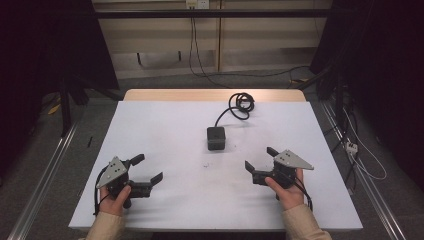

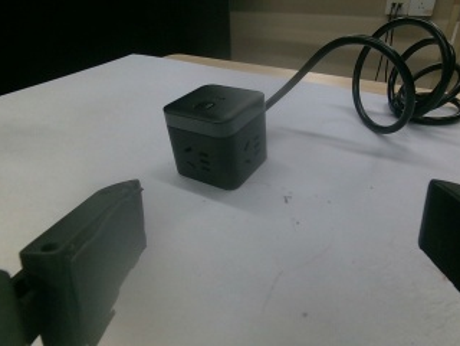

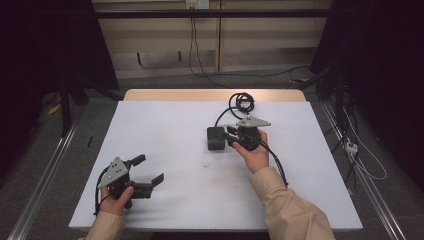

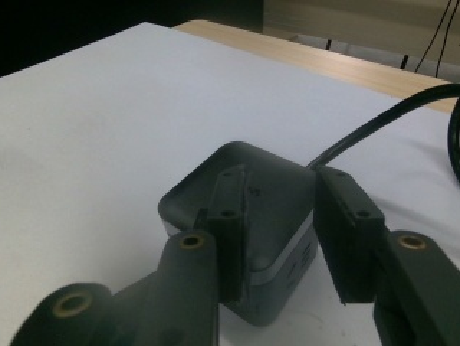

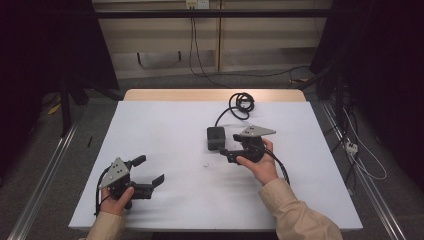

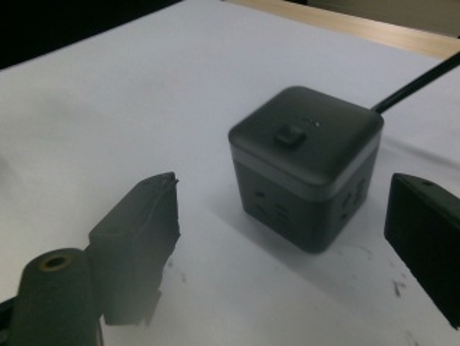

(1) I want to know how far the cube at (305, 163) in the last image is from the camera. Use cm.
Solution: 13.2 cm
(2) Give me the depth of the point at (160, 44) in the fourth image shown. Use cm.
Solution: 42.4 cm
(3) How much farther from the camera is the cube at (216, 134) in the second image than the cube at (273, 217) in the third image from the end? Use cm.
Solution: 8.2 cm
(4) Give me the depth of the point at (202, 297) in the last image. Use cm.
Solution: 15.8 cm
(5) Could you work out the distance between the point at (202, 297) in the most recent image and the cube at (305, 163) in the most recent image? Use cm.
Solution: 8.5 cm
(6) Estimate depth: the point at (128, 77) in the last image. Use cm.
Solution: 34.0 cm
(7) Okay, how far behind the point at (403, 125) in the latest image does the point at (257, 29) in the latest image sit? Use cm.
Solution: 15.7 cm
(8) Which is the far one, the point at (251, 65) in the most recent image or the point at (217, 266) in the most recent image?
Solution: the point at (251, 65) in the most recent image
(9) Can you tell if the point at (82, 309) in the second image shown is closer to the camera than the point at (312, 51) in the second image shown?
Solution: yes
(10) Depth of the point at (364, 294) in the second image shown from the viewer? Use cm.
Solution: 15.3 cm
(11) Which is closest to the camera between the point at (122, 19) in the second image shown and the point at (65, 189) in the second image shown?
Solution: the point at (65, 189) in the second image shown
